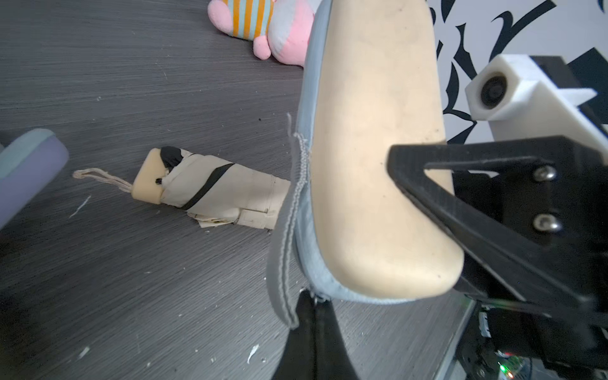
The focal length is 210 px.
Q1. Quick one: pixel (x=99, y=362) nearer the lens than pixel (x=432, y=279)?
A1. No

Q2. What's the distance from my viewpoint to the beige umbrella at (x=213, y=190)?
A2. 21.4 cm

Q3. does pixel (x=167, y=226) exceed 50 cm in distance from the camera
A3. No

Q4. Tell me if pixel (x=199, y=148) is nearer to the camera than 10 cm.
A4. No

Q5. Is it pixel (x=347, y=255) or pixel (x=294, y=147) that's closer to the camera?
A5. Pixel (x=347, y=255)

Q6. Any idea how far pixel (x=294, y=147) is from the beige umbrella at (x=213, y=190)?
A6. 15.0 cm

